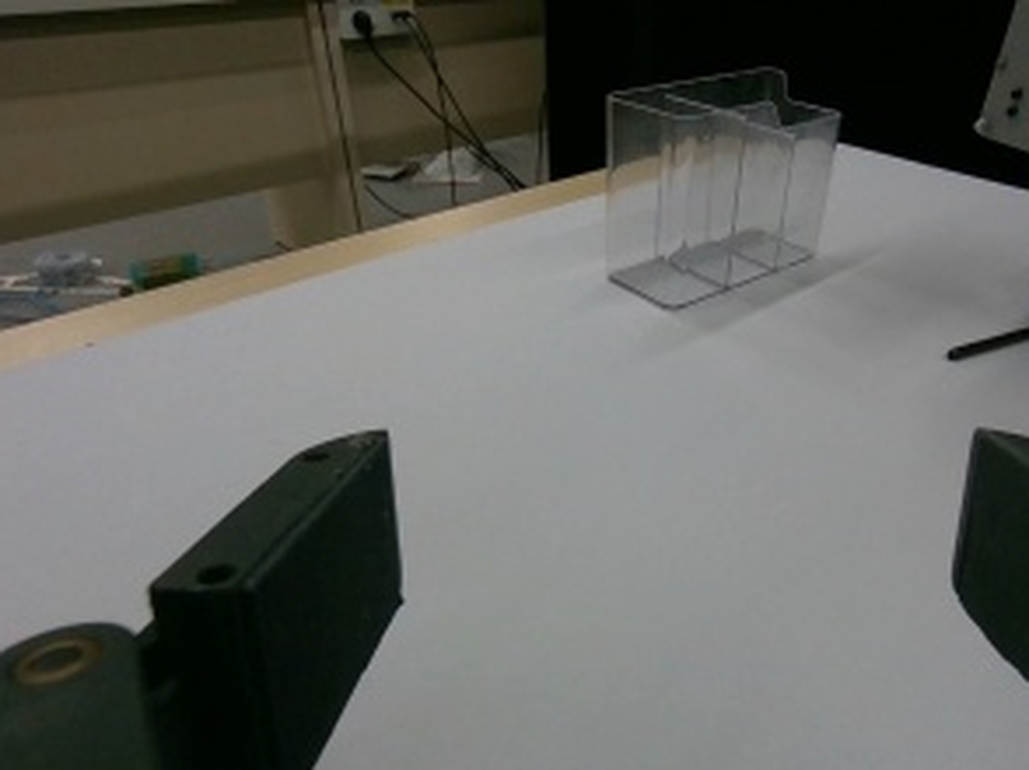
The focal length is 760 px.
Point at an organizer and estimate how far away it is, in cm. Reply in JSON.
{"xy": [719, 148], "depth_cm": 37.3}
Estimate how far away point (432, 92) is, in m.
1.55
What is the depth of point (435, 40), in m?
1.51
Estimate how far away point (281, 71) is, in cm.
142.4
